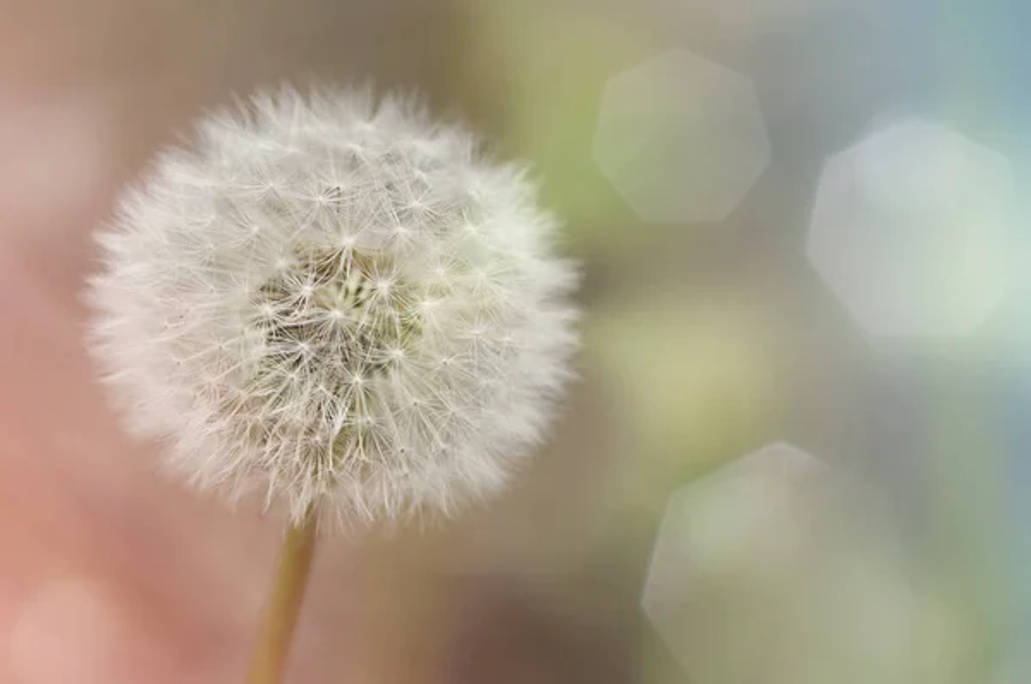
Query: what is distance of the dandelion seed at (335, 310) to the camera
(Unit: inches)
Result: 4.5 inches
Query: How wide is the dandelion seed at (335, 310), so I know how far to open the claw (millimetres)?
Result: 43 millimetres
